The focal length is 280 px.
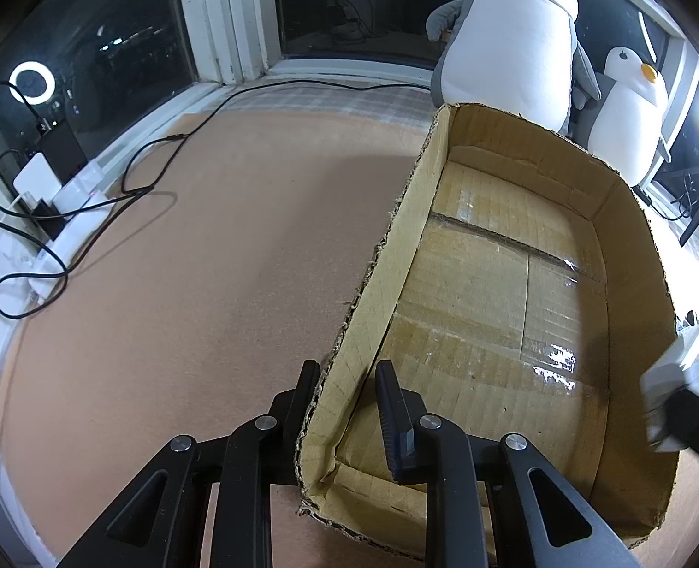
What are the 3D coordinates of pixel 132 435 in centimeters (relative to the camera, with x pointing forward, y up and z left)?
(11.0, -8.7, 12.7)

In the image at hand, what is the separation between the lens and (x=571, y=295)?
0.496 feet

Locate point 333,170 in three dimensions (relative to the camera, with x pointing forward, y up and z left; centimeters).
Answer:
(22.0, 9.4, 1.3)

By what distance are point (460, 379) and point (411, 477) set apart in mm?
75

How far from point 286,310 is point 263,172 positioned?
13.5 centimetres

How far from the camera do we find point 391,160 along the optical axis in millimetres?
228

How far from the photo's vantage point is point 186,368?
0.135m

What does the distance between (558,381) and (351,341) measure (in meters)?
0.129

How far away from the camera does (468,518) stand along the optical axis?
4.1 centimetres

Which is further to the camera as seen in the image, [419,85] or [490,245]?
[419,85]

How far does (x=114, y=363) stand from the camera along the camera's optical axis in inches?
5.22

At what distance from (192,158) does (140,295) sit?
6.57 inches

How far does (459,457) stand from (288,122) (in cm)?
32.5

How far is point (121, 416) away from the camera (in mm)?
115

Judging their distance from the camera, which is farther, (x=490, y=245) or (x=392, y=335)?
(x=490, y=245)

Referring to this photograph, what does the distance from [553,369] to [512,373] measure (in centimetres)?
3.1

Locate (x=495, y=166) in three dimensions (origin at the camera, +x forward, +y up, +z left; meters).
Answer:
(0.209, 0.104, -0.127)

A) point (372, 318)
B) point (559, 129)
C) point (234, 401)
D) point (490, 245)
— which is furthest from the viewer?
point (559, 129)

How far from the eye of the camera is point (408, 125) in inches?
10.71

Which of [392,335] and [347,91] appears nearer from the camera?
[392,335]

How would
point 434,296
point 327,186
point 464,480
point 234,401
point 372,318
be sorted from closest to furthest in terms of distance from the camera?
point 464,480 < point 372,318 < point 234,401 < point 434,296 < point 327,186

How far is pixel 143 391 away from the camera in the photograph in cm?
12.5

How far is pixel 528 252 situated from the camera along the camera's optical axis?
0.170 m
